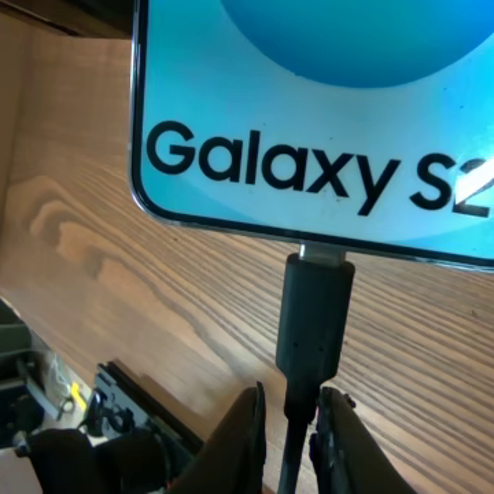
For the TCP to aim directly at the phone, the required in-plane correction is 1.0 centimeters to the right and 6.0 centimeters up.
